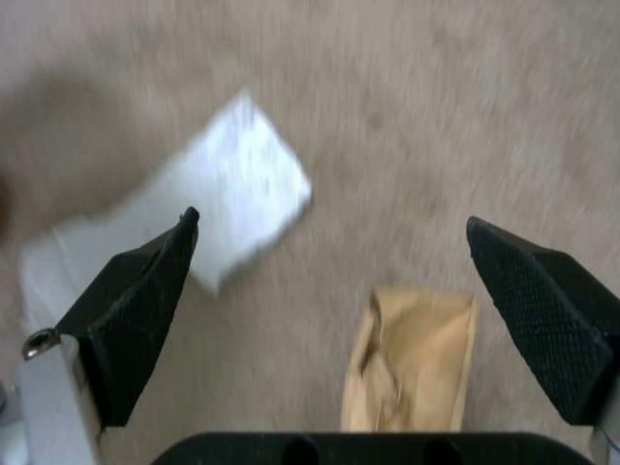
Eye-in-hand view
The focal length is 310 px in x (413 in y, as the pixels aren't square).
The point at [547, 332] lies at roughly 0.08 m from the camera.
The direct distance between the point at [547, 309] and the point at [584, 341] works out to 0.01 m.
Measured point to point, the point at [547, 332] and the point at [575, 362] are 0.01 m apart.
The distance between the lens and the point at [575, 362] is 0.08 m.
The depth at the point at [547, 309] is 0.08 m.
